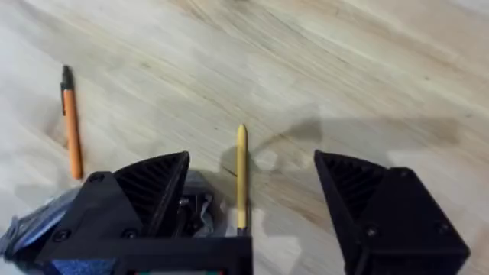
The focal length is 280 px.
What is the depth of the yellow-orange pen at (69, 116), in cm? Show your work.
Real size ≈ 14.7 cm
Opposite edges: (65, 65), (76, 179)
Apparent size = sqrt((76 - 65)^2 + (179 - 65)^2) = 115 px
Distance = focal length * real size / apparent size = 280 * 14.7 / 115 = 35.8 cm
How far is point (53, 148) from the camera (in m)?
0.367
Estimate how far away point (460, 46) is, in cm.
28.8
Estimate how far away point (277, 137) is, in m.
0.315
